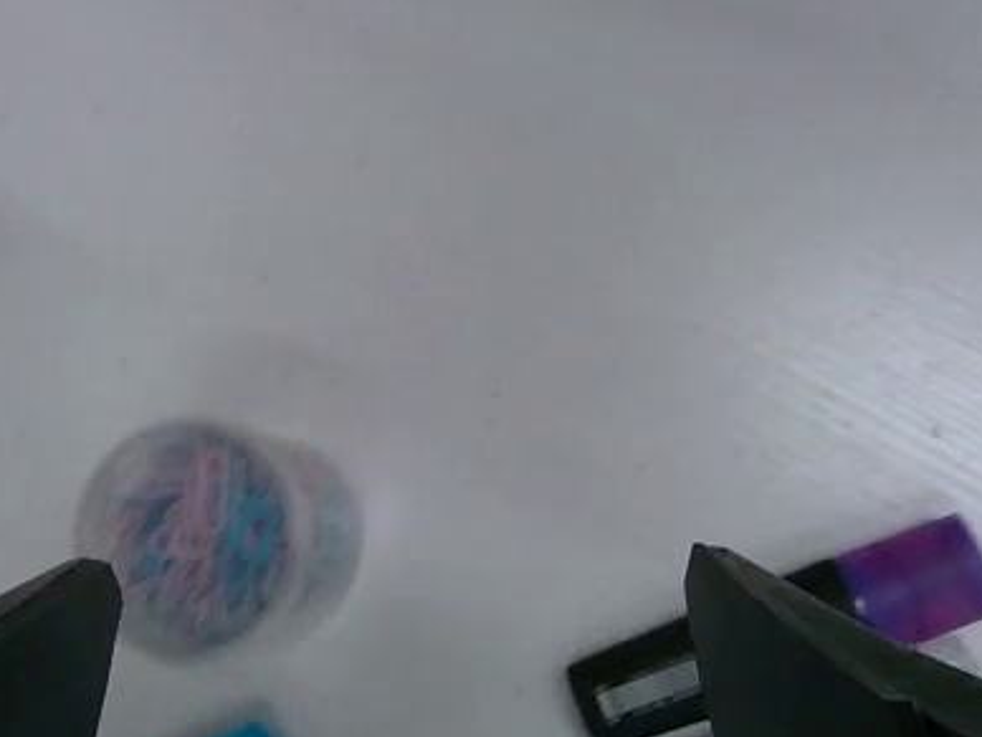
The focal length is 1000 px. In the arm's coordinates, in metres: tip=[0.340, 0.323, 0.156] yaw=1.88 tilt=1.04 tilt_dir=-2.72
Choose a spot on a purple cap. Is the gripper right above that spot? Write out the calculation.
Purple cap: at (922, 583)
Where the gripper would land: (509, 587)
Gap right in the picture ≈ 0.102 m
Gap up in the picture ≈ -0.001 m
Picture right, in the arm's axes = (cos(yaw), sin(yaw)) = (cos(1.88), sin(1.88)) = (-0.304, 0.953)
Picture up, in the arm's axes = (-sin(yaw), cos(yaw)) = (-0.953, -0.304)
Move = gap right · picture right + gap up · picture up = 0.102 · (-0.304, 0.953) + (-0.001) · (-0.953, -0.304) = (-0.030, 0.098) m
Goal = tip + move = (0.340, 0.323) + (-0.030, 0.098) = (0.310, 0.421) m
Length of the move = √((-0.030)² + 0.098²) = 0.102 m
Lined up (within 0.02 m)? 0.102 ≥ 0.02, so no
